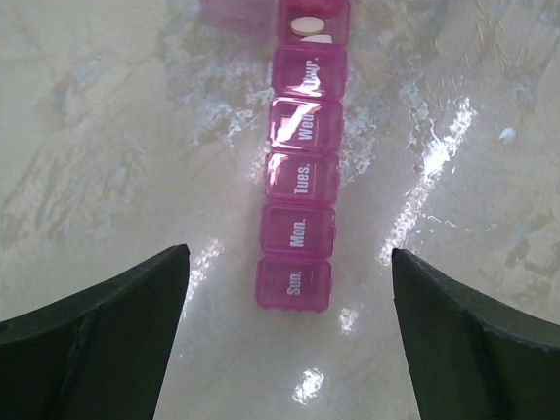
the pale pill near <305, 25> z-depth: 8.6 in
gripper lateral delta to the pink pill-organiser strip near <309, 72>: right: 0.3 in
camera-to-pink pill-organiser strip near <309, 72> distance: 8.0 in
